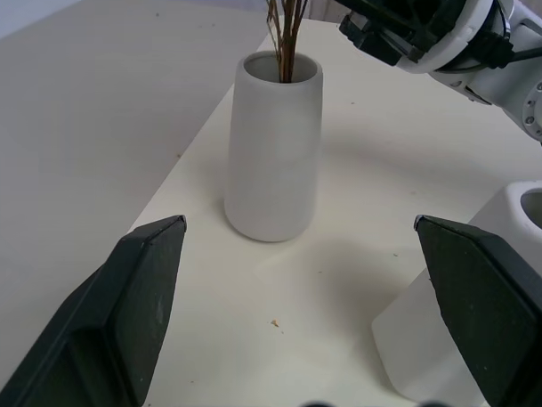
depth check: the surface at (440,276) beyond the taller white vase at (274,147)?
no
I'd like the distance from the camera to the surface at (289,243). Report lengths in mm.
about 312 millimetres
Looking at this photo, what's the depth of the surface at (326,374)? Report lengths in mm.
about 237 millimetres
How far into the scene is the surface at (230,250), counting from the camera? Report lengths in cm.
about 31 centimetres
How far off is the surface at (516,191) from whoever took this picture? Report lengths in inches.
about 6 inches
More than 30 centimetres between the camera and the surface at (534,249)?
no
